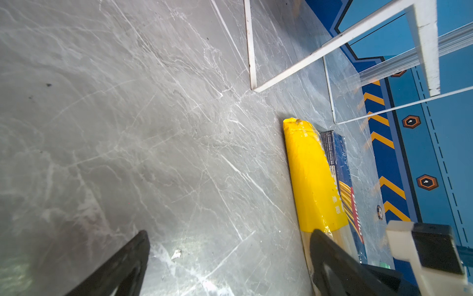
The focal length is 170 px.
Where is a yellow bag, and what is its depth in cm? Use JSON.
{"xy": [321, 212], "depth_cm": 22.4}
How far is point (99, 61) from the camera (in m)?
0.124
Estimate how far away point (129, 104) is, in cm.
13.2
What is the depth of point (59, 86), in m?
0.108
